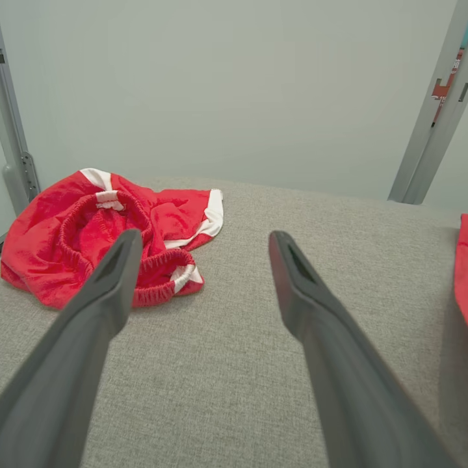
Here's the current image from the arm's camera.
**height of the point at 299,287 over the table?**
It's 14.2 centimeters up.

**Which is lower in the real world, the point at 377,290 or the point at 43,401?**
The point at 377,290 is lower.

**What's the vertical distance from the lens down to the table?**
It's 20.2 centimeters up.

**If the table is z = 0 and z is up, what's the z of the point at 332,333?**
It's 14.2 centimeters up.

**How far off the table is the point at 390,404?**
It's 14.4 centimeters up.

